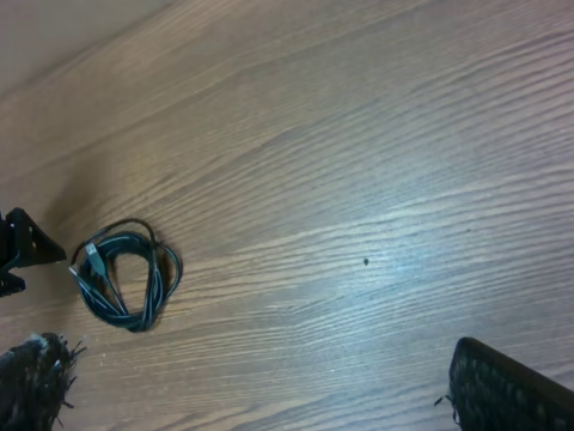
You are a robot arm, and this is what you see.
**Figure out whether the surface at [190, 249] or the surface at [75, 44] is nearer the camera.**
the surface at [190, 249]

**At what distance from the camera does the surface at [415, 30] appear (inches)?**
approx. 16.7 in

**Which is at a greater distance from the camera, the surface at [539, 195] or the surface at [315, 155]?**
the surface at [315, 155]

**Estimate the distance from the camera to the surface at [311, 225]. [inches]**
approx. 16.5 in

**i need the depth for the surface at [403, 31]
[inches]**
approx. 16.9 in

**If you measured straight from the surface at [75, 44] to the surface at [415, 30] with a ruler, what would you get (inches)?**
approx. 19.5 in

